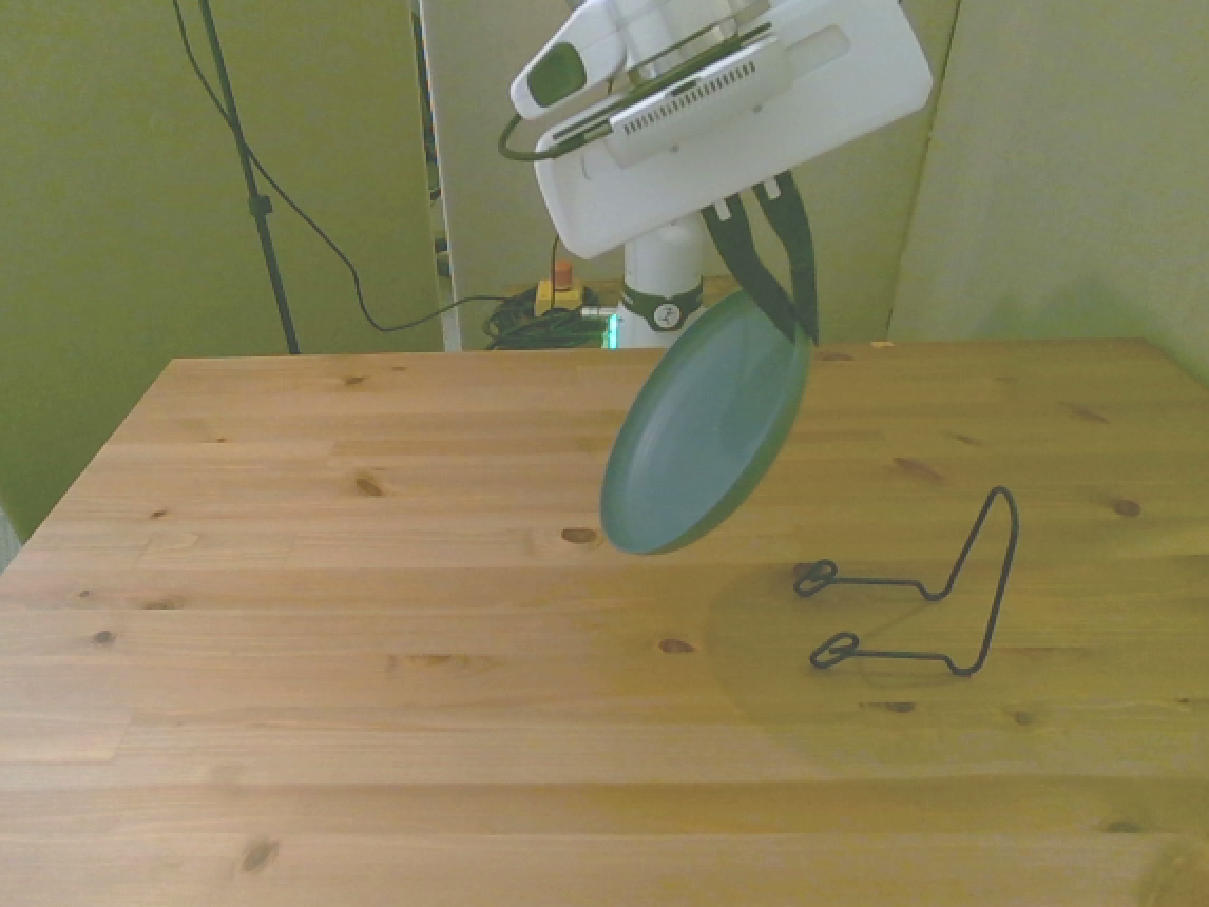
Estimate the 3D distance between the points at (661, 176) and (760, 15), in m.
0.087
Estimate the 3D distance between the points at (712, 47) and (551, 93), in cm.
8.0
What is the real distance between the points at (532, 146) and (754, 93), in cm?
11.5
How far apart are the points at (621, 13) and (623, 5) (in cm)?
0.4
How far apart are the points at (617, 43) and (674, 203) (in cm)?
8.8
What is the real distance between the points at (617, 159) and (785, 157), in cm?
8.6
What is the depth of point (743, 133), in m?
0.410
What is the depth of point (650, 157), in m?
0.426
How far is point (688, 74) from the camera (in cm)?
39.1
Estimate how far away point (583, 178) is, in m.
0.440
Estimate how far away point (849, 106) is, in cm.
39.3
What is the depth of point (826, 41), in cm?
38.5
